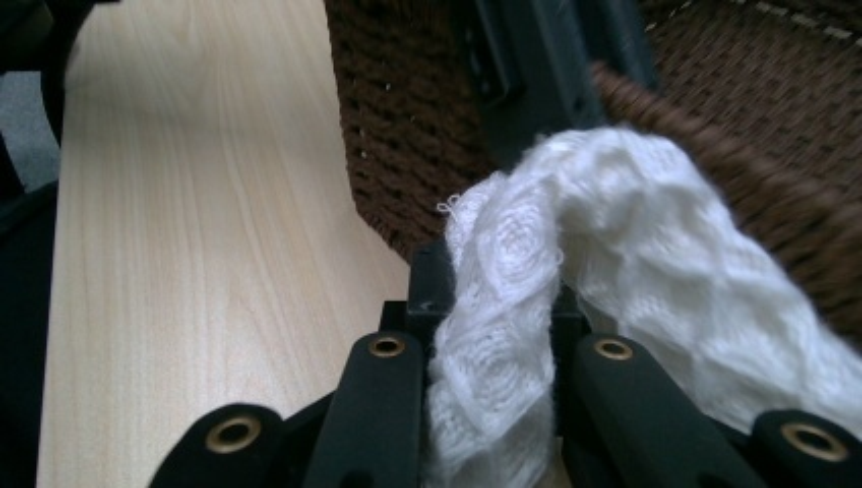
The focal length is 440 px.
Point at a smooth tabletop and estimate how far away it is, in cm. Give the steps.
Location: (204, 222)
Endpoints: (58, 235), (401, 259)
Apparent span = √((401 − 58)² + (259 − 235)²) = 344 px
True span ≈ 15.8 cm
Depth = focal length × true span ÷ apparent span = 440 × 15.8 ÷ 344 = 20.2 cm
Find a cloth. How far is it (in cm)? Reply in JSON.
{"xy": [509, 306], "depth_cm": 6.7}
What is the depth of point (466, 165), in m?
0.132
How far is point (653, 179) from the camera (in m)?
0.067
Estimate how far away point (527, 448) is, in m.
0.070
